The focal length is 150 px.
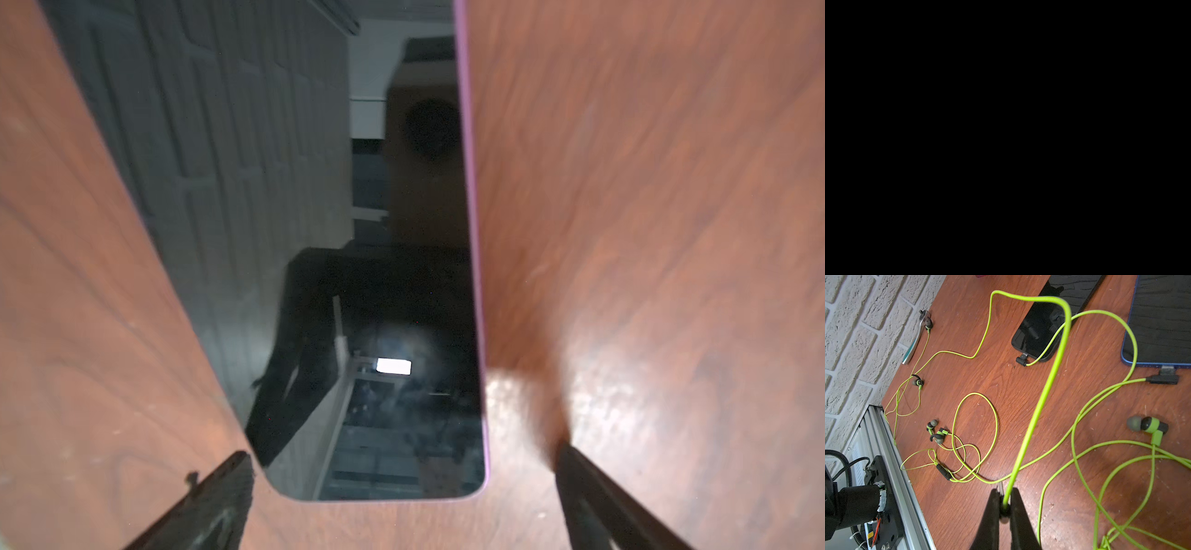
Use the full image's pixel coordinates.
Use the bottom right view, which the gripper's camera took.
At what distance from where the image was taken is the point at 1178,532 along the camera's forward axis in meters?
0.110

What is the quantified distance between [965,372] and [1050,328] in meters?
0.151

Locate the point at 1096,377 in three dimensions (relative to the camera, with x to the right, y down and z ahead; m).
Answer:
(0.090, -0.033, 0.159)

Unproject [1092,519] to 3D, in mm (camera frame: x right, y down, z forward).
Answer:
(73, 86, 136)

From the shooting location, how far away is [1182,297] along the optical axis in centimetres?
13.4

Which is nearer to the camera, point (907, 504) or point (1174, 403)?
point (1174, 403)

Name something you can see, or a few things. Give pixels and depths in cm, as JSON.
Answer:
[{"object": "black phone", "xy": [1041, 330], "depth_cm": 20.0}, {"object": "blue-edged phone", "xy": [1178, 317], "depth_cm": 13.2}, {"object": "wooden table", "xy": [1067, 422], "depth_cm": 16.4}]

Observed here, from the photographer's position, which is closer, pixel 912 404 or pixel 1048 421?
pixel 1048 421

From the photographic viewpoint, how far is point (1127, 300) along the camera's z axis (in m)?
0.159

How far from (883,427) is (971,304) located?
36.2 cm

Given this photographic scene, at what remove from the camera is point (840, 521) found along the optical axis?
24.0 centimetres

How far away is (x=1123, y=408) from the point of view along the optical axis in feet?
0.464

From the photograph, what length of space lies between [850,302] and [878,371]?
0.541 ft

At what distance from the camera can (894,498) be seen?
0.943 feet

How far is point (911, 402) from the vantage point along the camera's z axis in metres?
0.346

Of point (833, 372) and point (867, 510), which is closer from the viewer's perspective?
point (867, 510)

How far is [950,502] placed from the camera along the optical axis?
0.223m

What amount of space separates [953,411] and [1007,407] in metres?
0.108
